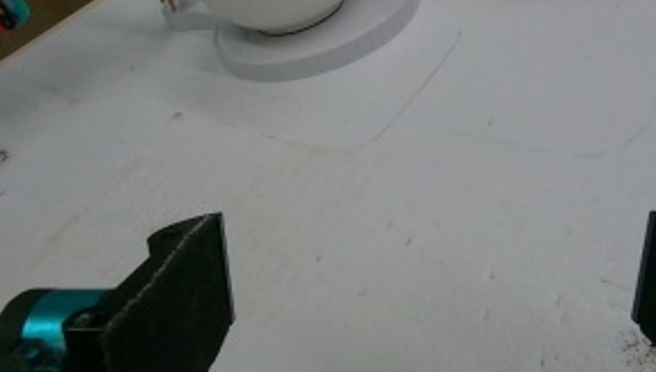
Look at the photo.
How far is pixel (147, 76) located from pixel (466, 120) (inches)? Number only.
11.2
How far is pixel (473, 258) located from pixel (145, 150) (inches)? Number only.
9.6
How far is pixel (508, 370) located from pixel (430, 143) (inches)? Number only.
5.3
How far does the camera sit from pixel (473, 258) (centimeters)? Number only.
21.0
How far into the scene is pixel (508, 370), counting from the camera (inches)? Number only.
6.8
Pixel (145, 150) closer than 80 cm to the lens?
yes
